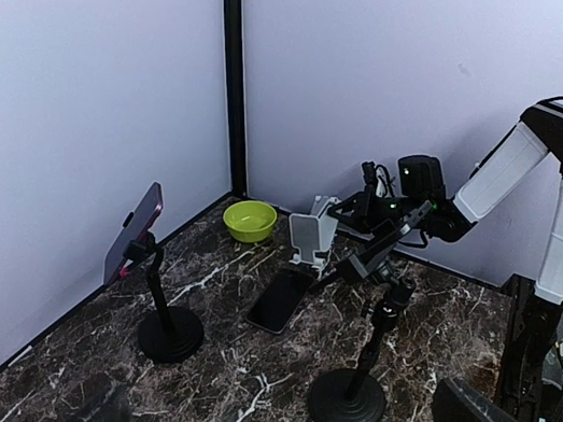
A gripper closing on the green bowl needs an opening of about 109 mm.
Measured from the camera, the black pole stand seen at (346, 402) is 467 mm away.
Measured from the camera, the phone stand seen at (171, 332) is 567 mm away.
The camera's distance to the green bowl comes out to 824 mm.
